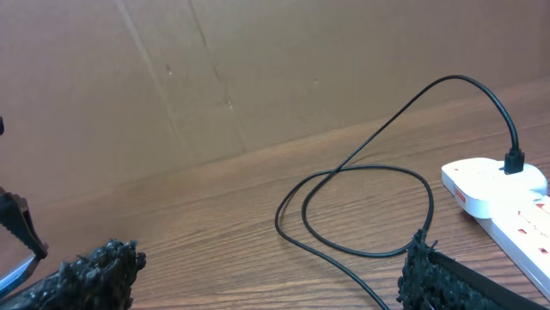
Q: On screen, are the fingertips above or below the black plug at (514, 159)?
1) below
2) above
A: 1
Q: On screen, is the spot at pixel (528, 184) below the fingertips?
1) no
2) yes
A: 1
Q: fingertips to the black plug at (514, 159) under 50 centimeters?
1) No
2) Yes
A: 2
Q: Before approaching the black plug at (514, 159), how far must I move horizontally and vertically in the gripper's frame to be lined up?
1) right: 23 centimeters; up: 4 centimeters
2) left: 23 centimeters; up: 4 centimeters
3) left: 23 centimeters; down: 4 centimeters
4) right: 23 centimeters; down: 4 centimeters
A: 4
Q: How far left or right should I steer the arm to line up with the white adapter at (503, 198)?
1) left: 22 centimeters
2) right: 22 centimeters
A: 2
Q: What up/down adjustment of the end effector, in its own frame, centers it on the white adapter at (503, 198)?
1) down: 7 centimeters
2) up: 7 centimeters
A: 1
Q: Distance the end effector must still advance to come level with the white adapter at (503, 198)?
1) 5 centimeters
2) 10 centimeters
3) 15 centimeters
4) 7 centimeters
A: 3
